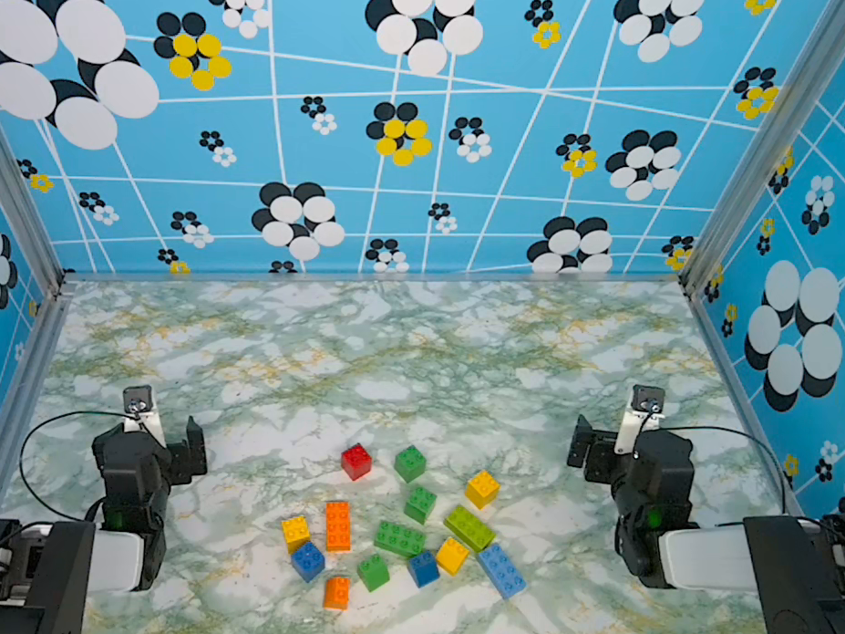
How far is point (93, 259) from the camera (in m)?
1.244
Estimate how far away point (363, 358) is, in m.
1.119
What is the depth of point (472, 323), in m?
1.166
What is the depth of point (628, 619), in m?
0.847
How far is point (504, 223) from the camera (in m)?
1.183
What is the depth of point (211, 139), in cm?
106.2
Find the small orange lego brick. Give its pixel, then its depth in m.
(336, 595), 0.847 m
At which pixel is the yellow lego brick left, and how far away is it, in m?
(296, 533), 0.884 m
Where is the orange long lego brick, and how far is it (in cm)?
(336, 514), 92.3 cm
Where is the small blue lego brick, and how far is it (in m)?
(424, 570), 0.878 m
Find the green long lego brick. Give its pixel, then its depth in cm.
(394, 537), 90.1 cm
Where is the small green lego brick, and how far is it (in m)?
(374, 570), 0.872 m
